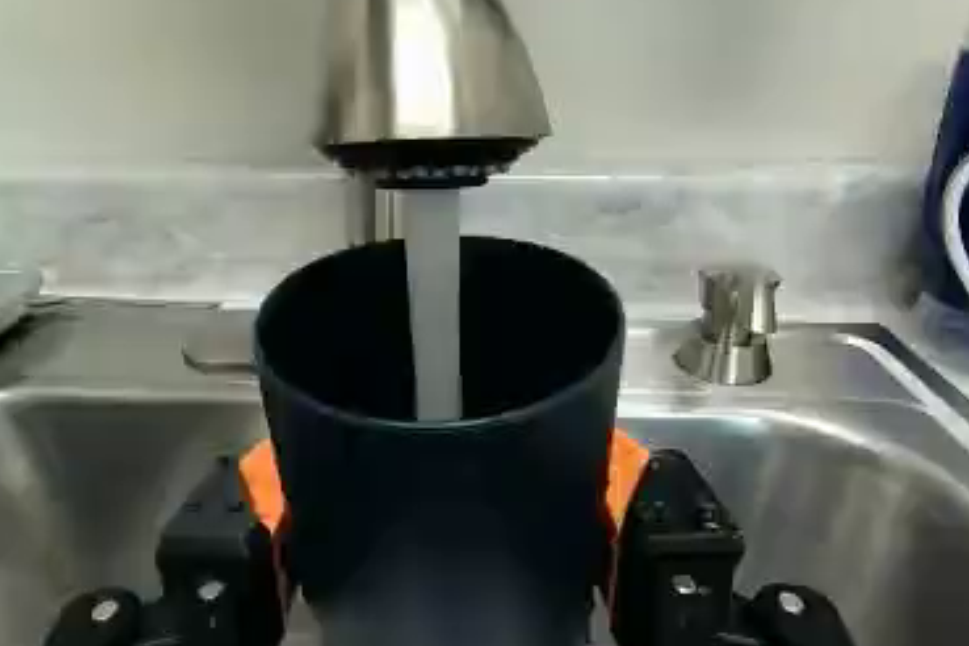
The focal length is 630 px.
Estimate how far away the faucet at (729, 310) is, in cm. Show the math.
True size ~ 6.3 cm
Edges: (721, 381), (735, 267)
Size in pixels = sqrt((735 - 721)**2 + (381 - 267)**2) = 115 px
Distance = focal length * true size / size in pixels = 630 * 6.3 / 115 = 34.5 cm
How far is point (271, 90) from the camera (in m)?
0.428
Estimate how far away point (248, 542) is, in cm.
12.5
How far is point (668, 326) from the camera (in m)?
0.411
